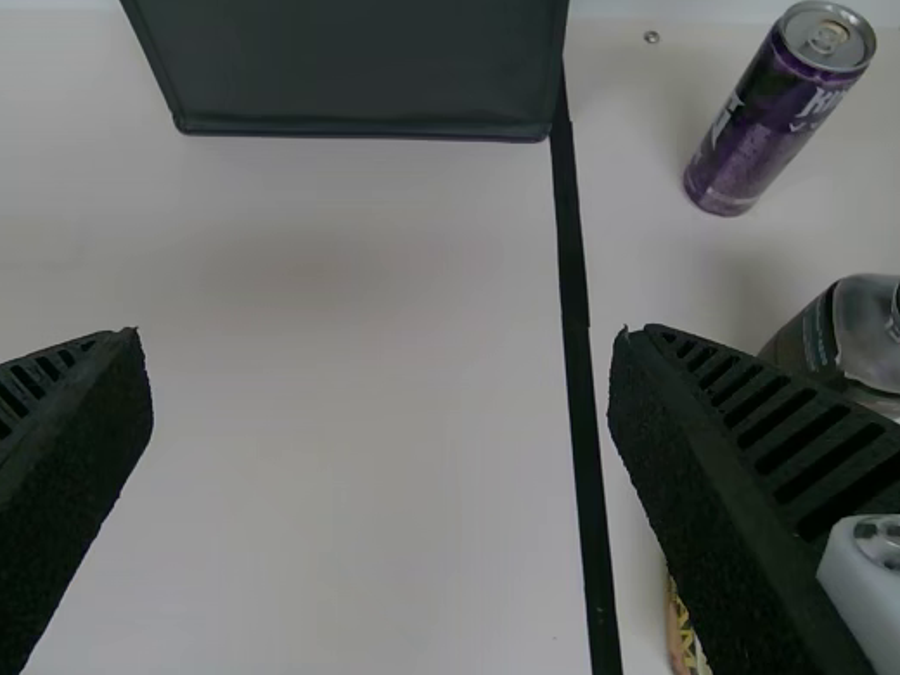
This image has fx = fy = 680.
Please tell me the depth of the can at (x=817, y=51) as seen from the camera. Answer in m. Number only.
0.379

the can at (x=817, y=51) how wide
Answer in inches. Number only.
2.2

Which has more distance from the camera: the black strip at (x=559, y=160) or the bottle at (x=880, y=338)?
black strip

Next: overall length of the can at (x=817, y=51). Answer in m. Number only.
0.154

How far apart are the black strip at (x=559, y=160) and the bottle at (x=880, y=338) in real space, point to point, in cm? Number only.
26.5

